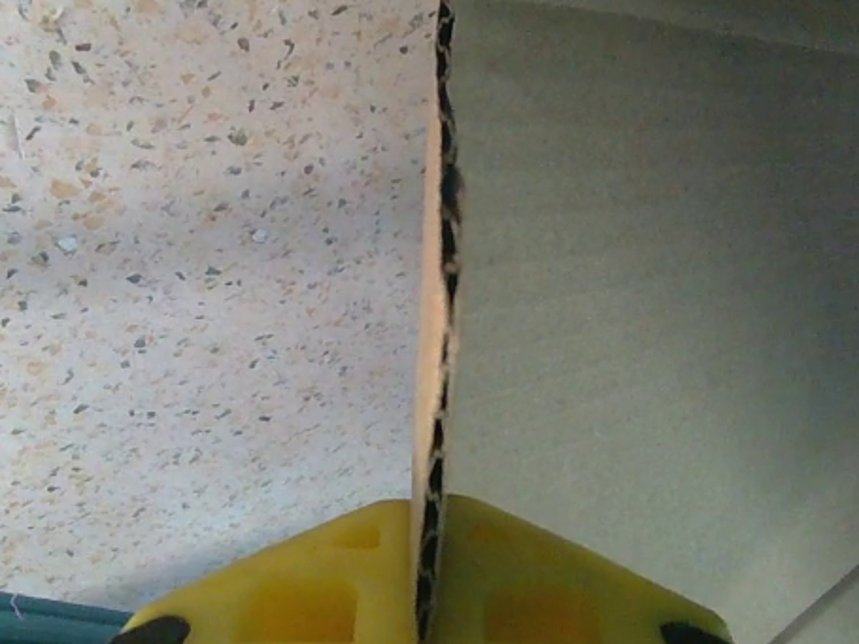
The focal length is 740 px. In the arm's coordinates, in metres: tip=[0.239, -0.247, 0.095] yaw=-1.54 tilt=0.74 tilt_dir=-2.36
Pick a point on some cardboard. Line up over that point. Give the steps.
Cardboard: pixel (733, 93)
Going straight down, the gripper lands at: (179, 128)
Offset right in the image ≈ 0.109 m
Offset up in the image ≈ -0.015 m (measured in the arm's xy plane; from this camera angle, the point appears above the landing spot)
Image right, in the arm's axes = (cos(yaw), sin(yaw)) = (cos(-1.54), sin(-1.54)) = (0.031, -1.000)
Image up, in the arm's axes = (-sin(yaw), cos(yaw)) = (1.000, 0.031)
Move = offset right · image right + offset up · image up = 0.109 · (0.031, -1.000) + (-0.015) · (1.000, 0.031) = (-0.012, -0.109) m
New position = tip + move = (0.239, -0.247) + (-0.012, -0.109) = (0.227, -0.356) m
Distance to move = √((-0.012)² + (-0.109)²) = 0.110 m
Lined up before the move (within 0.02 m)? 0.110 ≥ 0.02, so no
